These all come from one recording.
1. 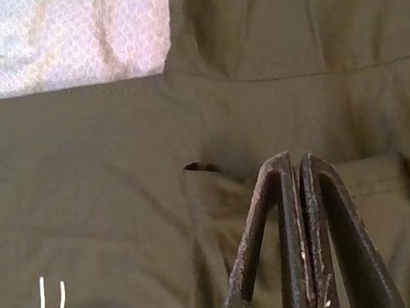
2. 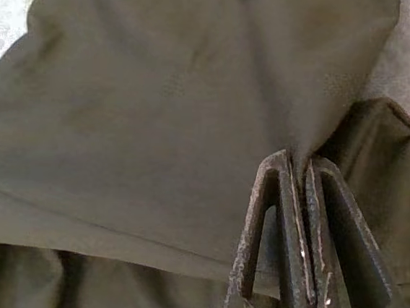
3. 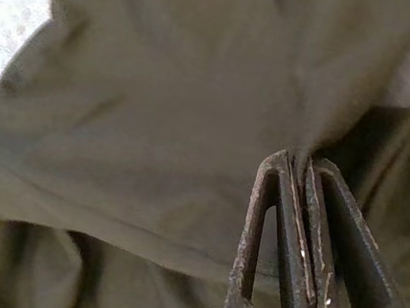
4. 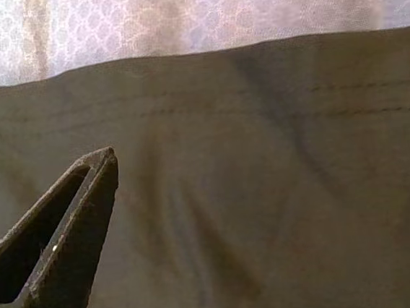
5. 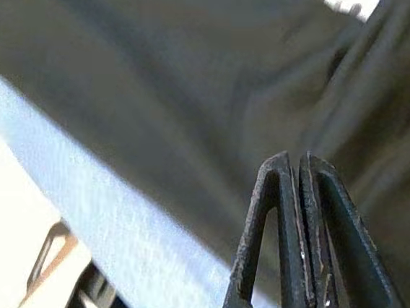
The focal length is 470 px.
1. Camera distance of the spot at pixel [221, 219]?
Looks like 190 mm.
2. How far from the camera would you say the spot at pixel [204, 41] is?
That's 198 mm.
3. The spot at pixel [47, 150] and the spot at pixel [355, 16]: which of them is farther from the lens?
The more distant is the spot at pixel [47, 150].
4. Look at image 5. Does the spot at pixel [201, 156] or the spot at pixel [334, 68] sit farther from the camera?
That would be the spot at pixel [201, 156].
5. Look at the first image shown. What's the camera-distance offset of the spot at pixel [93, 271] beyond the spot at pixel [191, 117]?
50 mm farther.
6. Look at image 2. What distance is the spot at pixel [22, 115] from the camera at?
The depth is 207 mm.
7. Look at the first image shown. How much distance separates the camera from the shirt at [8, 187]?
386 mm or so.
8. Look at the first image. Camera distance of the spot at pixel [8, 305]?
Around 408 mm.
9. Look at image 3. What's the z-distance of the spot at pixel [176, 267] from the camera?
Close to 166 mm.
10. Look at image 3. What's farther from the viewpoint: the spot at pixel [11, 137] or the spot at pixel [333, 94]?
Probably the spot at pixel [11, 137].
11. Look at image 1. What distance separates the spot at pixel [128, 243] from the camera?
The depth is 334 mm.
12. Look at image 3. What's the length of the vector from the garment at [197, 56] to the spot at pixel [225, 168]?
About 50 mm apart.
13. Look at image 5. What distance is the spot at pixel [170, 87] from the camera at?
That's 210 mm.
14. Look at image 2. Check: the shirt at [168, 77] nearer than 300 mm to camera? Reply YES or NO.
YES.
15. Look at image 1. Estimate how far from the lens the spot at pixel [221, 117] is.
That's 291 mm.
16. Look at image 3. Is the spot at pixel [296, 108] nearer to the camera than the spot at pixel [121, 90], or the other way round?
The spot at pixel [296, 108], by the look of it.
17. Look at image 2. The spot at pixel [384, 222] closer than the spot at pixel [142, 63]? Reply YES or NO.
YES.
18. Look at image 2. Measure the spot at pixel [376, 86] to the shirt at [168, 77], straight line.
They're about 83 mm apart.
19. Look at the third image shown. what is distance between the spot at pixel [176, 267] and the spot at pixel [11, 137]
Straight line: 95 mm.
